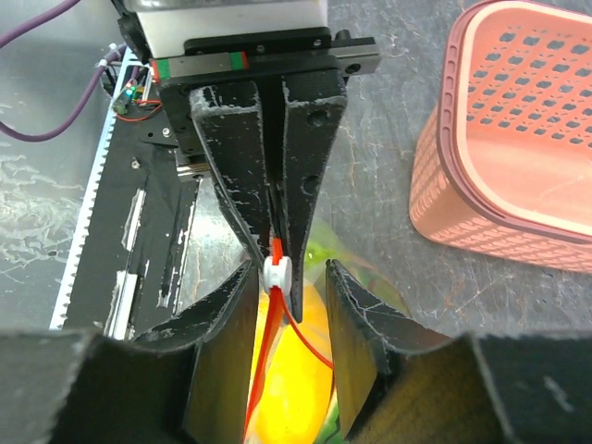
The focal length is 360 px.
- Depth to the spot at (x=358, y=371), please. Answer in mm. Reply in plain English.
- Maybe 70mm.
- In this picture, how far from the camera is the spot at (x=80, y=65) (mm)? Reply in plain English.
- The depth is 462mm.
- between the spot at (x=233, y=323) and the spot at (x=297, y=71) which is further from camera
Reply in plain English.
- The spot at (x=297, y=71) is further.
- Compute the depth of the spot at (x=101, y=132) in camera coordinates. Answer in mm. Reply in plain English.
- Its depth is about 437mm.
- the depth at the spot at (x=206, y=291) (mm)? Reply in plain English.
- Depth: 393mm.
